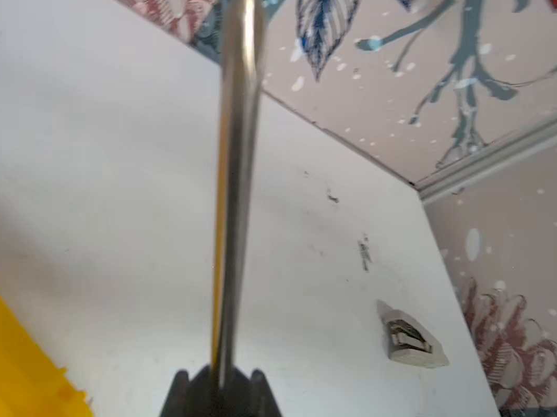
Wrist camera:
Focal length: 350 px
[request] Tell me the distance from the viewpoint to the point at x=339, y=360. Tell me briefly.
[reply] Around 43.1 centimetres.
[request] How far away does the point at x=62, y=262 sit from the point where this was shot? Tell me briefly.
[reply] Around 24.6 centimetres.
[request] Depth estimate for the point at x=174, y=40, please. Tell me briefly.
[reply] About 45.9 centimetres from the camera.
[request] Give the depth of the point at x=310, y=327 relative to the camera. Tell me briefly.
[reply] 42.0 centimetres from the camera.
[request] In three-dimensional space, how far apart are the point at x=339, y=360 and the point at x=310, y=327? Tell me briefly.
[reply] Around 5.0 centimetres.
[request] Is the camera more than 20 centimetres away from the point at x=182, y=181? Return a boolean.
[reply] True
